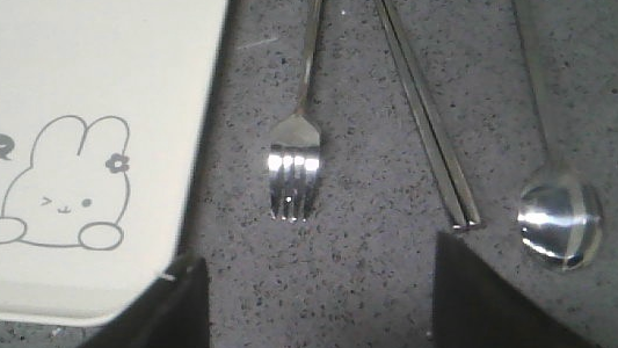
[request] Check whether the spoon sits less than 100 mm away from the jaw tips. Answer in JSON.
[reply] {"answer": false}
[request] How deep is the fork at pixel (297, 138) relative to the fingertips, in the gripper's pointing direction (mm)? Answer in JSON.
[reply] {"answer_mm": 170}
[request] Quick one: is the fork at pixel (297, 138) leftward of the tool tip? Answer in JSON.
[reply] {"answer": true}
